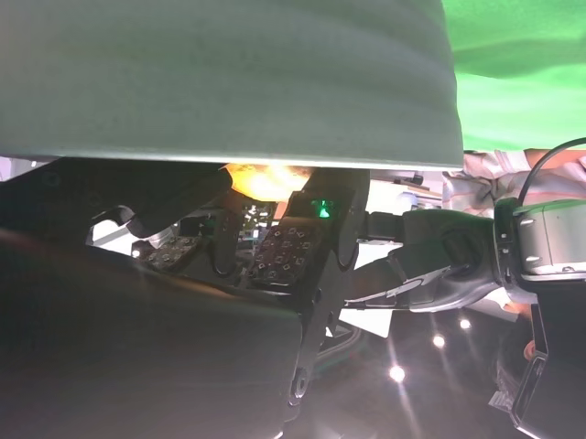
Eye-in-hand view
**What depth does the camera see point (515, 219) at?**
It's roughly 258 millimeters from the lens.

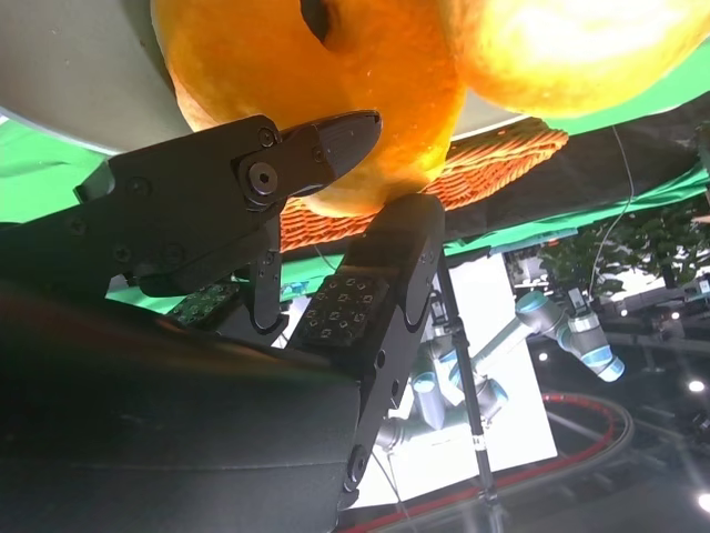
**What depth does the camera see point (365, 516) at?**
It's roughly 3426 millimeters from the lens.

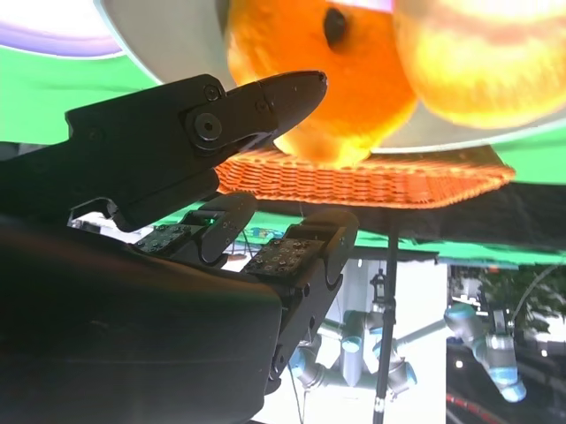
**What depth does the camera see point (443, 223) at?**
It's roughly 811 millimeters from the lens.

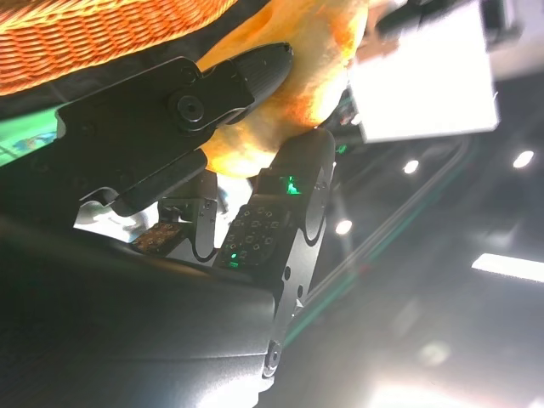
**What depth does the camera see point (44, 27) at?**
It's roughly 338 millimeters from the lens.

